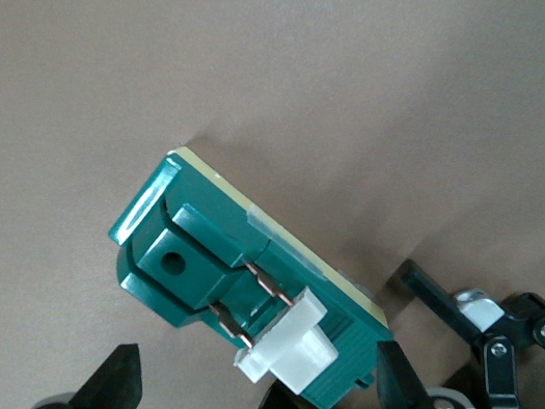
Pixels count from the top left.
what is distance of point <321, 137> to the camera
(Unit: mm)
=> 171 millimeters
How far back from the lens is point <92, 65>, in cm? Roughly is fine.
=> 17 centimeters
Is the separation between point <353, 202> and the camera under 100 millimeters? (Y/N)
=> N
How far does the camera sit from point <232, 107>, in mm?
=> 171 millimeters
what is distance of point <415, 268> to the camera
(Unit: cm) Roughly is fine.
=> 17 centimeters
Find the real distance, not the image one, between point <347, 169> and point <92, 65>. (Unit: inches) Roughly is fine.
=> 5 inches
